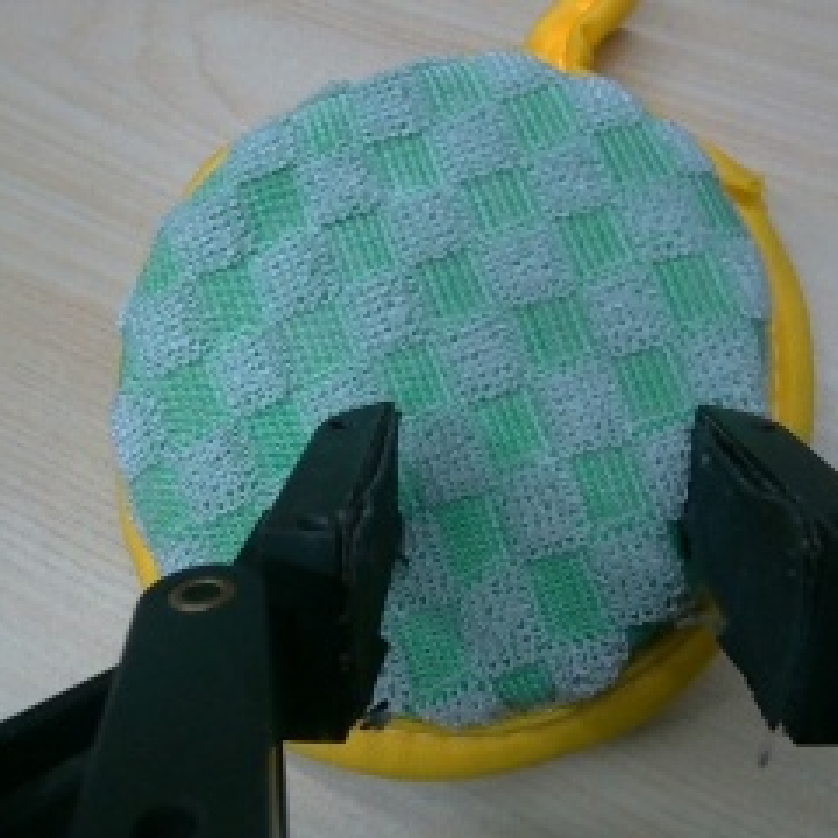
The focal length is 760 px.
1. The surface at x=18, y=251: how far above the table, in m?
~0.000 meters
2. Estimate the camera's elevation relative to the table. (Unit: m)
~0.136 meters
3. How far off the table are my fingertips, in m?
~0.026 meters
